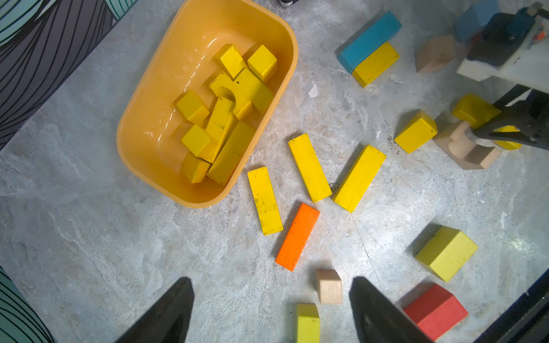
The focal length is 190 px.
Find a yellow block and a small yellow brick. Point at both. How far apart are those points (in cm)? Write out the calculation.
Yellow block: at (258, 176), depth ~ 28.0 cm
Small yellow brick: at (420, 130), depth ~ 25.9 cm
Offset in the image plane ~ 22.8 cm
Depth offset = 28.0 - 25.9 = 2.1 cm
Straight-line distance = sqrt(offset in the image plane**2 + depth offset**2) = sqrt(22.8**2 + 2.1**2) = 22.9 cm
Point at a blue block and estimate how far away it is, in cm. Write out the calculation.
Location: (382, 31)
Opposite edges: (362, 33), (376, 49)
Span in pixels = sqrt((376 - 362)**2 + (49 - 33)**2) = 21 px
Actual span ~ 2.9 cm
Distance from the camera = focal length * actual span / span in pixels = 190 * 2.9 / 21 = 26.2 cm
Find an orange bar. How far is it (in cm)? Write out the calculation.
Location: (307, 215)
Opposite edges: (283, 266), (311, 207)
Span in pixels = sqrt((311 - 283)**2 + (266 - 207)**2) = 65 px
Actual span ~ 8.8 cm
Distance from the camera = focal length * actual span / span in pixels = 190 * 8.8 / 65 = 25.7 cm
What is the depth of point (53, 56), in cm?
30.7
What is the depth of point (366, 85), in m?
0.28
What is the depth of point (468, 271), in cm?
26.9
